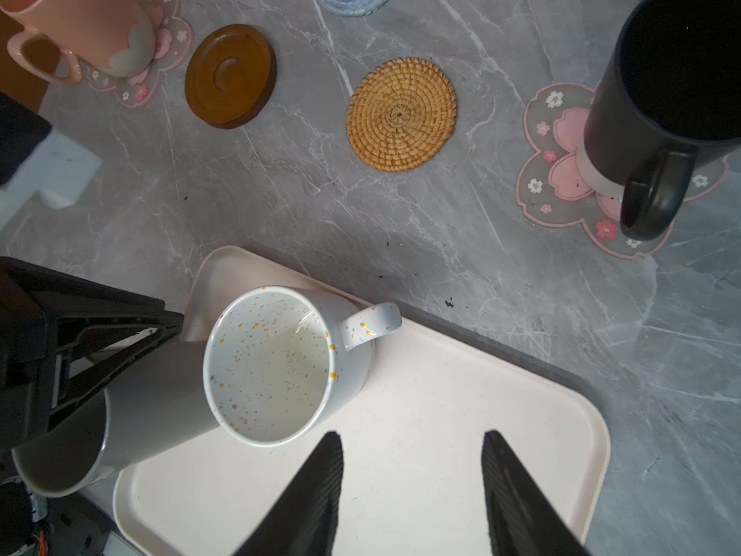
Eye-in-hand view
Projected onto the approach axis, the distance from the fingertips to the speckled mug @ (287, 360) comes to 14.8 centimetres.
The along-axis distance from the fingertips to the brown disc @ (232, 68) works out to 34.1 centimetres.
In the gripper's camera frame, the direction toward the tray @ (191, 501) is down.
Reaching the black mug @ (713, 72) means the fingers travel 19.2 centimetres right, 10.2 centimetres up and 16.2 centimetres forward.
The gripper is lined up with the brown disc @ (232, 68) once it moves 19.2 centimetres left and 11.8 centimetres up.
Compared with the fingertips, the tray @ (191, 501) sits off to the side by 20.2 centimetres left.
Compared with the jaws, the speckled mug @ (287, 360) is off to the left.
